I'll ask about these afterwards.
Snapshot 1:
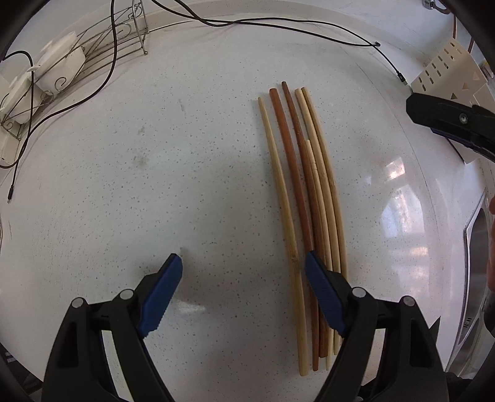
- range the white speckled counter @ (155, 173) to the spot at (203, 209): 1.9 inches
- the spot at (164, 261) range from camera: 4.9 inches
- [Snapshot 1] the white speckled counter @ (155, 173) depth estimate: 5.3 inches
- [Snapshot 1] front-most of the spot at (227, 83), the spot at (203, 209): the spot at (203, 209)
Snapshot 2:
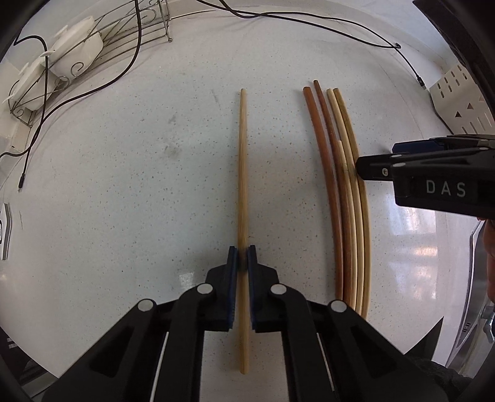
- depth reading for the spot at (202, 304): 2.7 inches
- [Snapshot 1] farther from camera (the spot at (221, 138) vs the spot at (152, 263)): the spot at (221, 138)
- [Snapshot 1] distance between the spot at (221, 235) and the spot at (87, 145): 6.6 inches
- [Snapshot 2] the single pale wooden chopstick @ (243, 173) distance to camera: 5.5 inches
